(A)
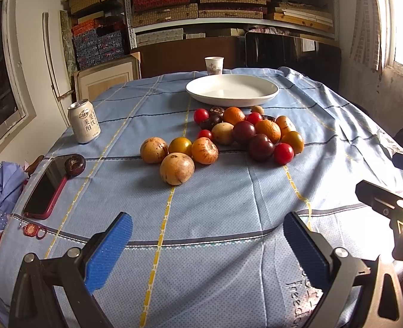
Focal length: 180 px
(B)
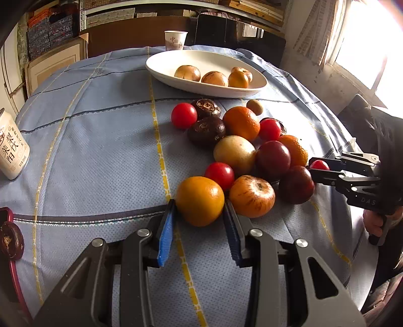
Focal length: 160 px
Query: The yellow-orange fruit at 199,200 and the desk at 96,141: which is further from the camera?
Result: The desk.
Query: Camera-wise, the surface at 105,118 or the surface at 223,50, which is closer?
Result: The surface at 105,118.
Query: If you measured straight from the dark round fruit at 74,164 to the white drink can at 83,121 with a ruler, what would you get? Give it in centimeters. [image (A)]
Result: About 11.3 cm.
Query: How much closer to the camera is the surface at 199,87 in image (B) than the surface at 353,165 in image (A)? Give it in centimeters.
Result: 3.2 cm.
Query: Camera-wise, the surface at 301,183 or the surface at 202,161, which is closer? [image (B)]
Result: The surface at 301,183.
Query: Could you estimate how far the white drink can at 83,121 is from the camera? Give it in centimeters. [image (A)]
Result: About 33.0 cm.
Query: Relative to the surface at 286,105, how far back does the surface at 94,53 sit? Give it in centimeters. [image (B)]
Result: About 44.4 cm.
